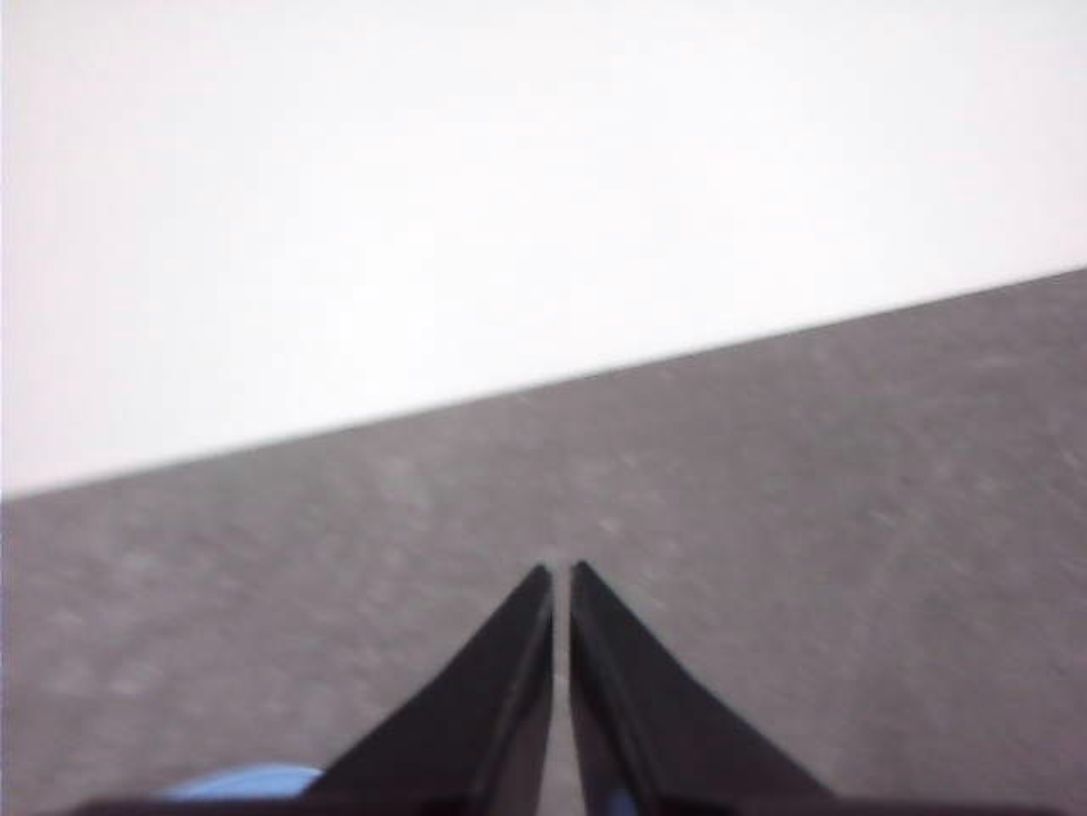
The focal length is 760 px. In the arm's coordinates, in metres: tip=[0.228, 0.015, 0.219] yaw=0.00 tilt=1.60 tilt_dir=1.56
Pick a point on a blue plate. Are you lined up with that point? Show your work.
Blue plate: at (240, 784)
Where the gripper would land if it went straight down: below the picture
Offset right in the picture ≈ -0.197 m
Offset up in the picture ≈ 0.167 m
Picture right, in the arm's axes = (cos(yaw), sin(yaw)) = (cos(0.00), sin(0.00)) = (1.000, 0.000)
Picture up, in the arm's axes = (-sin(yaw), cos(yaw)) = (0.000, 1.000)
Move = offset right × picture right + offset up × picture up = -0.197 × (1.000, 0.000) + 0.167 × (0.000, 1.000) = (-0.197, 0.167) m
Goal = tip + move = (0.228, 0.015) + (-0.197, 0.167) = (0.031, 0.182) m
Length of the move = √((-0.197)² + 0.167²) = 0.258 m
Lined up (within 0.02 m)? 0.258 ≥ 0.02, so no
